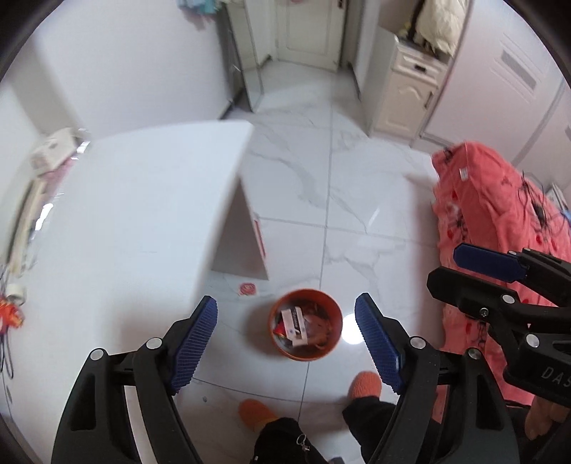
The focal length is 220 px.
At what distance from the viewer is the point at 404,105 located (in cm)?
100.5

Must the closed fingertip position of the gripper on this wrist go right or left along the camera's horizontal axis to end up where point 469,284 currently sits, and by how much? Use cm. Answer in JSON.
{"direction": "right", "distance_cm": 9.4}

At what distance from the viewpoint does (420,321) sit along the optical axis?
2.685ft

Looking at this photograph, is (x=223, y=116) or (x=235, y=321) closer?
(x=235, y=321)

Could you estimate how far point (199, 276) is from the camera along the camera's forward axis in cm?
18.0

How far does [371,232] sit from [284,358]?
27.43 inches

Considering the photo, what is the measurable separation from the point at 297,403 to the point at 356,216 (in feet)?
2.945

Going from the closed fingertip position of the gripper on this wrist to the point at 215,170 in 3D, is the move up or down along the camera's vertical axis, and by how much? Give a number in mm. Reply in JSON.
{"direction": "up", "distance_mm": 119}

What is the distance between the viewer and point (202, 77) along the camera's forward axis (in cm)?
94.5

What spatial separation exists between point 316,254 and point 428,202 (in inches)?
31.16

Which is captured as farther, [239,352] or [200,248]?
[239,352]

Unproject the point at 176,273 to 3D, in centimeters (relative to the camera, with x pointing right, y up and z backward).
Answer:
(-9.7, -2.5, -18.0)

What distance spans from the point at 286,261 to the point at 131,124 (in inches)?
34.42

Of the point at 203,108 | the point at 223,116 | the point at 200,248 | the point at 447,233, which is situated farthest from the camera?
the point at 223,116

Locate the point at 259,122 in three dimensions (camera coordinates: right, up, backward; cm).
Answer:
(-16.9, 86.7, -137.3)

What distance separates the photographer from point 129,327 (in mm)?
158

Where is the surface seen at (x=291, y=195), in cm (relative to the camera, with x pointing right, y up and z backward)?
(3.8, 25.3, -109.8)

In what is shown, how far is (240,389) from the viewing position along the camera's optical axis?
2.382ft

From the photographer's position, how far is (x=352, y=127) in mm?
1361

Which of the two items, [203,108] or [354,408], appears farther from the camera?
[203,108]

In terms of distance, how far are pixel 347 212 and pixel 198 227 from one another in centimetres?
95.5

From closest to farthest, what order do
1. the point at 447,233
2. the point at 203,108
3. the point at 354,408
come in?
the point at 354,408
the point at 447,233
the point at 203,108

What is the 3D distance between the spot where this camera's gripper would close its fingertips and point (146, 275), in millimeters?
140

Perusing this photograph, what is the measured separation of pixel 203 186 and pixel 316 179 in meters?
1.005

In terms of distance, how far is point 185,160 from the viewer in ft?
0.775

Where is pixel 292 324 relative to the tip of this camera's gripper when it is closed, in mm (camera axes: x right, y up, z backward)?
(32, -242, -606)

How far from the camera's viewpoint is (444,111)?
932mm
